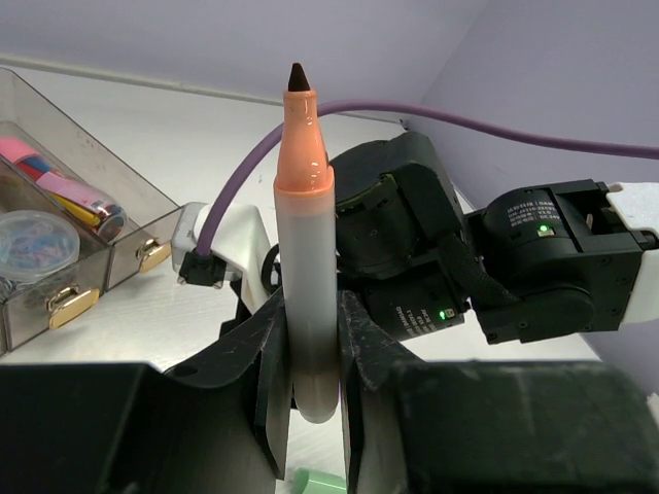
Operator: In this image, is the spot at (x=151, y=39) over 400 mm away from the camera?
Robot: Yep
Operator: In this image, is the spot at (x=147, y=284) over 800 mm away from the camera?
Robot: Nope
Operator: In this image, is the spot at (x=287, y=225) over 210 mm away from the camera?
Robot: Nope
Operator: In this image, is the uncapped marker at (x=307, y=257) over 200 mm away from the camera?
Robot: Nope
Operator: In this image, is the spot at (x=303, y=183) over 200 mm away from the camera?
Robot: Nope
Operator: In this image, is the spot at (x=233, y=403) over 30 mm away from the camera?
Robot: Yep
